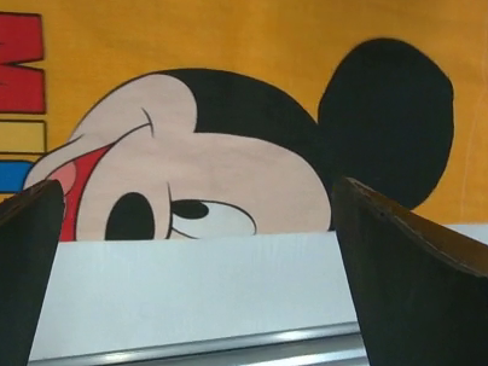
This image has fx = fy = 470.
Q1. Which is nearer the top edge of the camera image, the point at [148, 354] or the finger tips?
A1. the finger tips

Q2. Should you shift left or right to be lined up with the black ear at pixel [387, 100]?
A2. right

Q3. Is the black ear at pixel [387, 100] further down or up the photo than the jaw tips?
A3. up

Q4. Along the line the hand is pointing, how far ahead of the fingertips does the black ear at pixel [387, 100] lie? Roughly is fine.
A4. 8 inches

